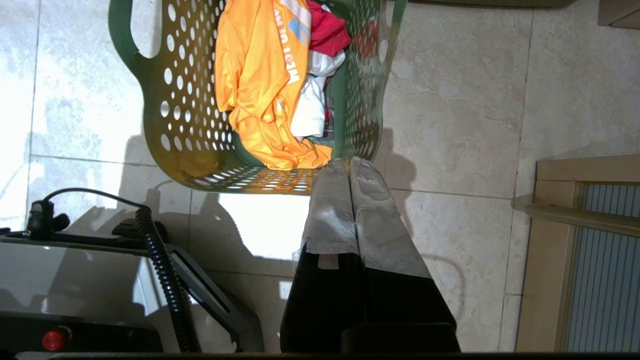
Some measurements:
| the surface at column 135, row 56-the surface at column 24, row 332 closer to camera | surface at column 135, row 56 |
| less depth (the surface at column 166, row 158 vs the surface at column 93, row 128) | surface at column 166, row 158 |
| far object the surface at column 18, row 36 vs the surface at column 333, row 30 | surface at column 18, row 36 |
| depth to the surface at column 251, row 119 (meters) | 0.541 |
